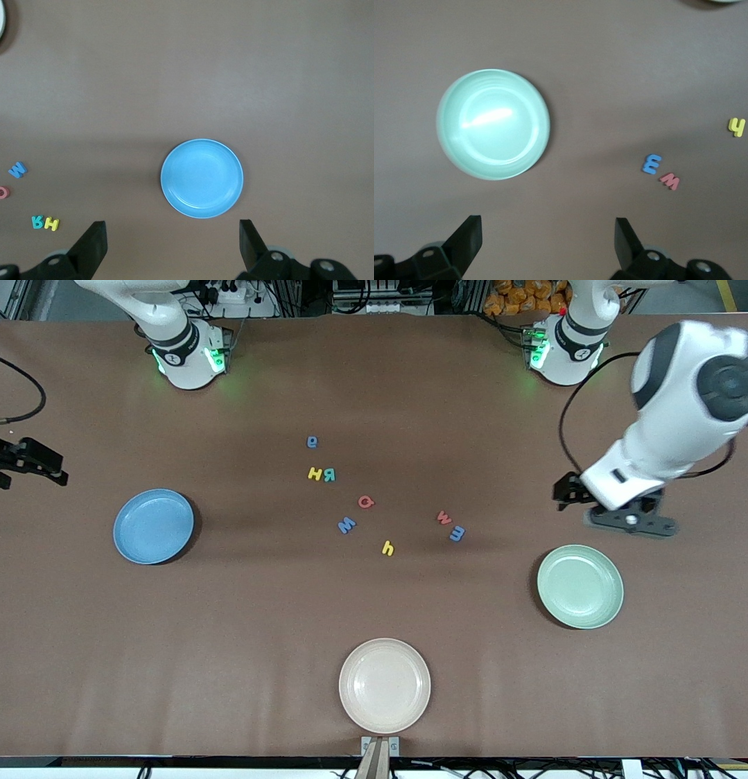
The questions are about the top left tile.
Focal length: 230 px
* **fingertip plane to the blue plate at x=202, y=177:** 389 millimeters
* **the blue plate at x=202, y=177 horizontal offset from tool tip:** 51 millimeters right
